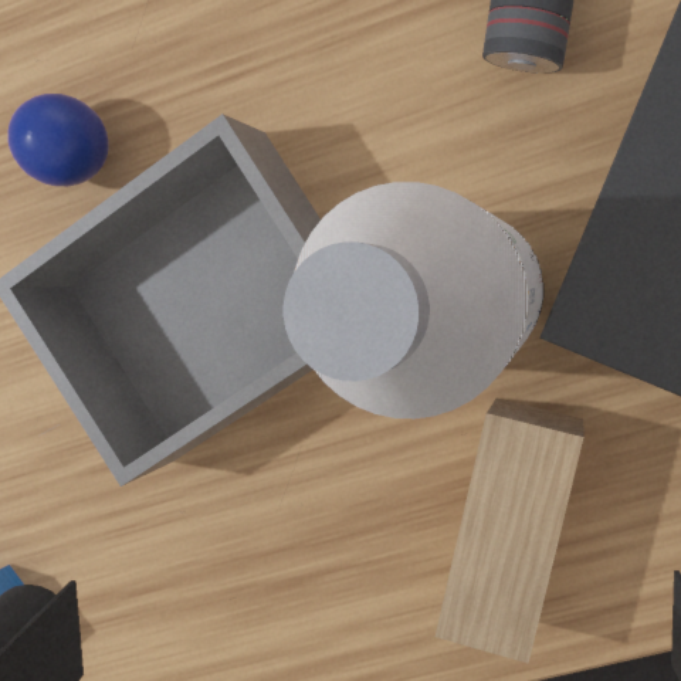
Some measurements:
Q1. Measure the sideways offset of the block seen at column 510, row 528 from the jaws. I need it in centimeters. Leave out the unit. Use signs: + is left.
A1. -4

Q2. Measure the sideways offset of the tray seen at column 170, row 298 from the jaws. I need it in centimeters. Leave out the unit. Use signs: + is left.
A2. +12

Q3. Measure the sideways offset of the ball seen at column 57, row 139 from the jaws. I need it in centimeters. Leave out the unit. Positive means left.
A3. +15

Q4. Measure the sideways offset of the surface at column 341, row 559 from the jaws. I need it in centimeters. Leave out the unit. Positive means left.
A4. +4

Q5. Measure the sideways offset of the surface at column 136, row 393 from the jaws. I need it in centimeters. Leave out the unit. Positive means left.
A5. +13

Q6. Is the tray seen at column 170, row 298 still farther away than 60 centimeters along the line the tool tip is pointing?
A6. No

